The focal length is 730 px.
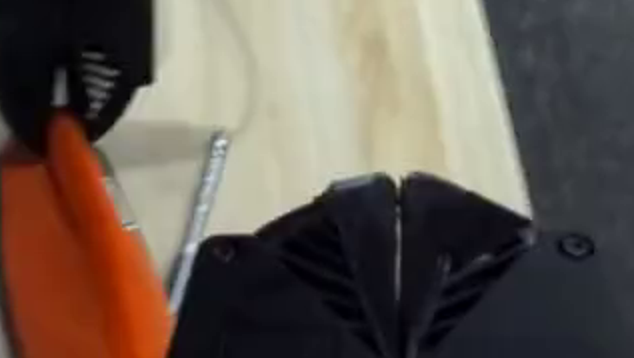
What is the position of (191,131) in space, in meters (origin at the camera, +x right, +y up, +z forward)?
(-0.091, 0.036, 0.547)

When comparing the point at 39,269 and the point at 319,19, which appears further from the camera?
the point at 319,19

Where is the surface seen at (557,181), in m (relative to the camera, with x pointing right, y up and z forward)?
(0.680, -0.006, 2.017)

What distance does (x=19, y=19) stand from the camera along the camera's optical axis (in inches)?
14.45

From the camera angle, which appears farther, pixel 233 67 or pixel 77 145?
pixel 233 67

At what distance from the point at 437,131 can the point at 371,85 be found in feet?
0.249

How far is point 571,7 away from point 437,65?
6.260ft

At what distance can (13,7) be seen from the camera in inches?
14.28

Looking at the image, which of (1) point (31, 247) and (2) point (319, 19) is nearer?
(1) point (31, 247)

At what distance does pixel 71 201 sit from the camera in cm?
40.0

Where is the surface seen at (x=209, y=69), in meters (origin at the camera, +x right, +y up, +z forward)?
(-0.082, 0.086, 0.573)

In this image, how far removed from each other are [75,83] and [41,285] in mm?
110

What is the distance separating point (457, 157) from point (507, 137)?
7.4 centimetres

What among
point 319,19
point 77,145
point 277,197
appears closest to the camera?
point 77,145

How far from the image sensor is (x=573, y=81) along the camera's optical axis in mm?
2234

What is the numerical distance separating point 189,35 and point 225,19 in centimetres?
3.7

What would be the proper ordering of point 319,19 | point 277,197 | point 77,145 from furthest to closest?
point 319,19
point 277,197
point 77,145

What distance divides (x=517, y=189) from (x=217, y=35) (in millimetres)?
313

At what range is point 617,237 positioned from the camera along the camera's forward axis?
205.2 cm

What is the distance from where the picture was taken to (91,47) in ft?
1.309

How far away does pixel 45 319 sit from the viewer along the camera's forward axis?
0.409 metres

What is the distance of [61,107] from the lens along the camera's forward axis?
41.9 cm

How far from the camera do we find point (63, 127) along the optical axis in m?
0.412
